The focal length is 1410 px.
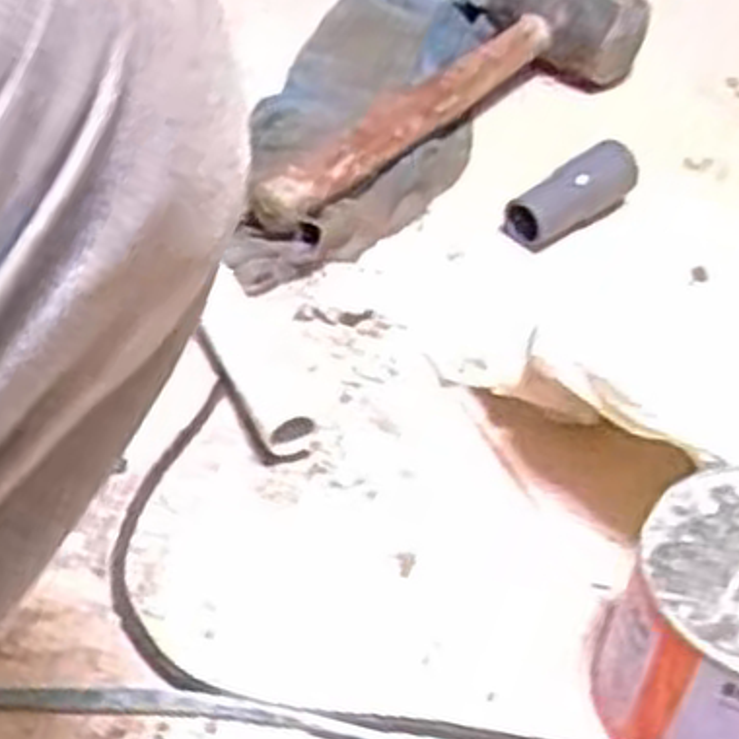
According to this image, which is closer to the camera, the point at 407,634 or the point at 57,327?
the point at 57,327

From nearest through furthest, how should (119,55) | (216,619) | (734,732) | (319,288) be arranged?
(119,55) < (734,732) < (216,619) < (319,288)

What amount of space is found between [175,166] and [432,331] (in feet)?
1.517

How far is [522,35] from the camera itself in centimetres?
87.9

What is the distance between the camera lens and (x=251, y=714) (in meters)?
0.546

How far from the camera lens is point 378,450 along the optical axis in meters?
0.662

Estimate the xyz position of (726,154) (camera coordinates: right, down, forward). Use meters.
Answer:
(0.214, -0.128, 0.880)

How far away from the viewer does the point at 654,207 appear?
825 millimetres

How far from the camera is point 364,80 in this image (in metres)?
0.862

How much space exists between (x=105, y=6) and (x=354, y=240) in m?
0.517

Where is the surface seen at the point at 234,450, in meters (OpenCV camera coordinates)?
(-0.063, 0.038, 0.652)

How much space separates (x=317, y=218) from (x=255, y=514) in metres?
0.185

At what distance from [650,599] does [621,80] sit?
0.472 metres

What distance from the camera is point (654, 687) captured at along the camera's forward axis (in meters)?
0.513

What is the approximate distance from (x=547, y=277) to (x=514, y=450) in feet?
0.433

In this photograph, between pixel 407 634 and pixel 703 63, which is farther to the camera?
pixel 703 63

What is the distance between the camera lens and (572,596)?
61.0cm

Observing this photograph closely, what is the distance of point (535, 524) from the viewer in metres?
0.640

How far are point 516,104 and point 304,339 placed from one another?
242 mm

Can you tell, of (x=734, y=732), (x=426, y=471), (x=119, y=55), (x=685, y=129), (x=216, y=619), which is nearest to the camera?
(x=119, y=55)

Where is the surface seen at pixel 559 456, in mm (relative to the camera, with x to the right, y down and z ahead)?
(89, 41, 674)

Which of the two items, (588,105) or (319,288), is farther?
(588,105)

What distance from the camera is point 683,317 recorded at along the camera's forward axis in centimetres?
75.2
